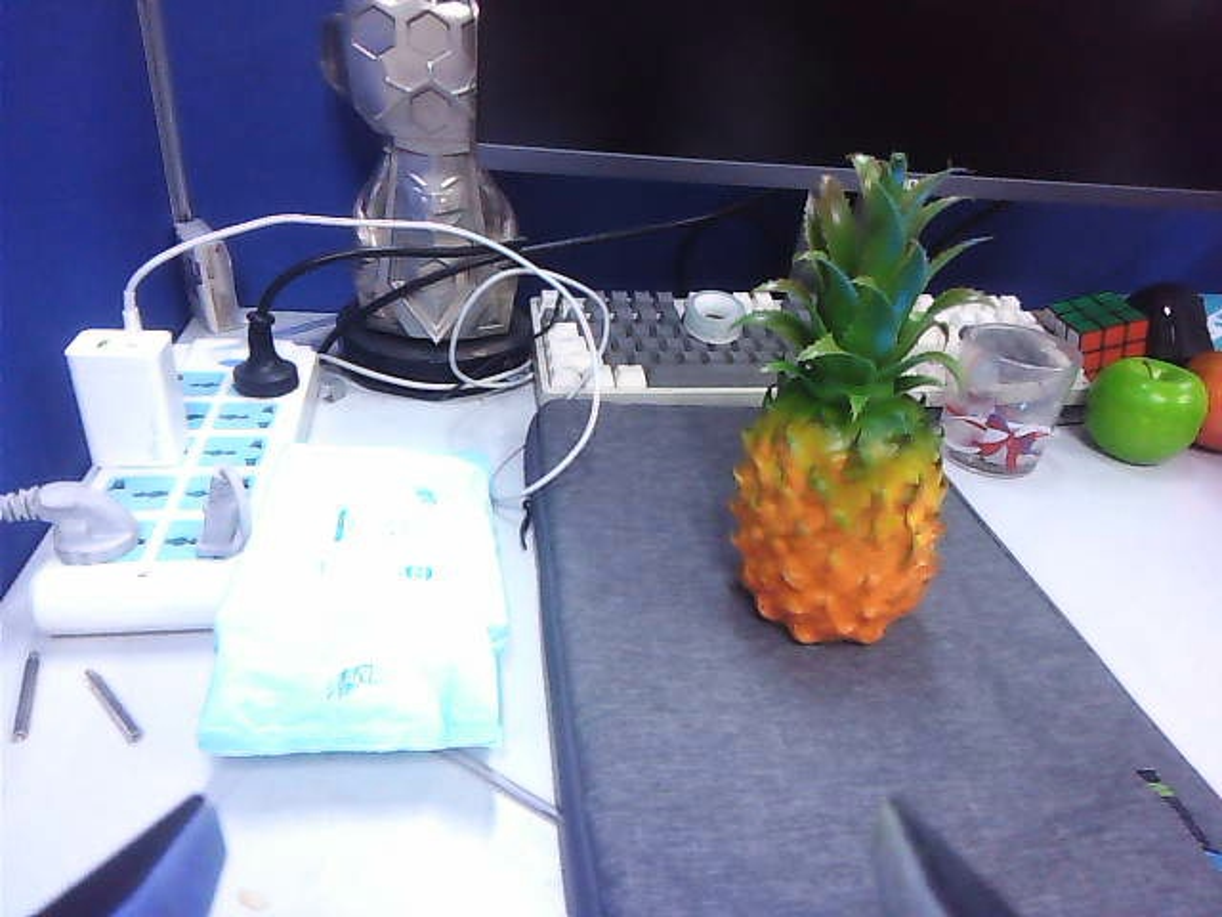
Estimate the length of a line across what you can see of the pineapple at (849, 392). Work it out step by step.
Real size ≈ 21.7 cm
Endpoints: (815, 640), (882, 162)
Apparent size = √((882 - 815)² + (640 - 162)²) = 483 px
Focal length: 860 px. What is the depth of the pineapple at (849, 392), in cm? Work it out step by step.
Distance = focal length · real size / apparent size = 860 · 21.7 / 483 = 38.6 cm
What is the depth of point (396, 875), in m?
0.322
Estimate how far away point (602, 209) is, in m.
0.731
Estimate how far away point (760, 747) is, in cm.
36.0
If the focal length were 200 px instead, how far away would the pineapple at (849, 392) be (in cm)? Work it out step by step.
Distance = focal length · real size / apparent size = 200 · 21.7 / 483 = 9.0 cm
